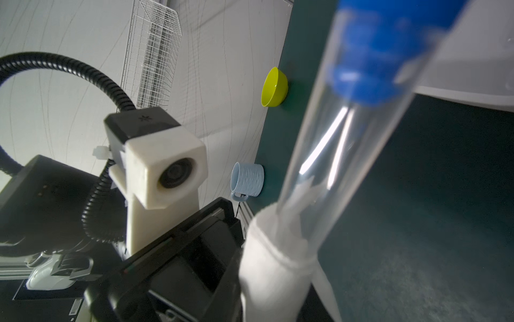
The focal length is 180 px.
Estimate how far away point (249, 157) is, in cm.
70.0
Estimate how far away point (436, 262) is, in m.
0.177
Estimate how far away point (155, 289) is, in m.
0.096
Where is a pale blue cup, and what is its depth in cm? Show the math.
Position in the image: (247, 178)
Endpoints: (245, 200), (248, 163)
Apparent size = sqrt((248 - 245)^2 + (200 - 163)^2) = 37 px
Physical size: about 11.6 cm
Depth = focal length * physical size / apparent size = 180 * 11.6 / 37 = 56.4 cm
